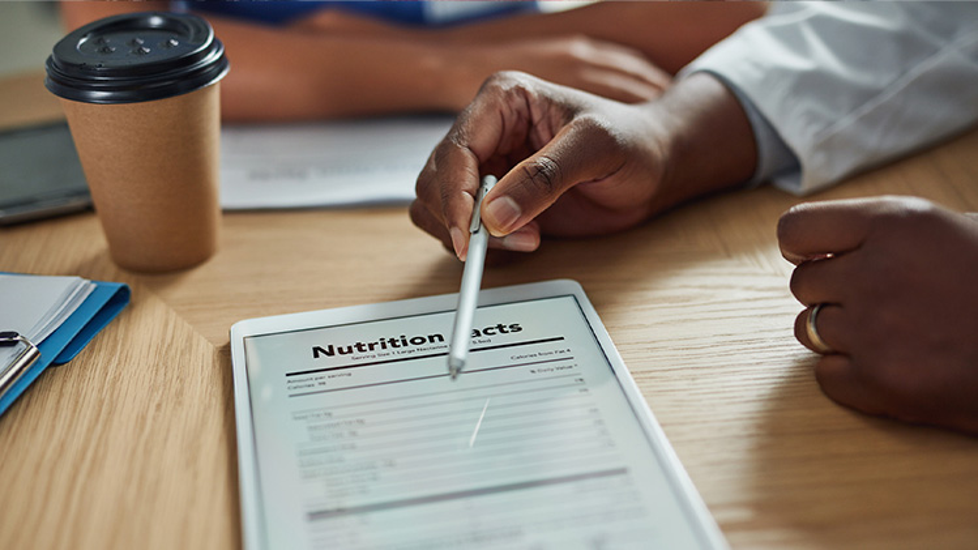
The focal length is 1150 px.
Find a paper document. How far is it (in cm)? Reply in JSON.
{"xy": [325, 161], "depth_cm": 66.8}
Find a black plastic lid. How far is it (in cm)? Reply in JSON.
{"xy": [136, 59], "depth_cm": 51.3}
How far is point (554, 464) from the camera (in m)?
0.436
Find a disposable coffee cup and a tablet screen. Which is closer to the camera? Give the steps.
Disposable coffee cup: pixel (146, 132), depth ≈ 52.0 cm
Tablet screen: pixel (456, 436), depth ≈ 44.7 cm
Comparison: 44.7 < 52.0
Answer: tablet screen
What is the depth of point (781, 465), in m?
0.440
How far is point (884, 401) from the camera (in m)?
0.453
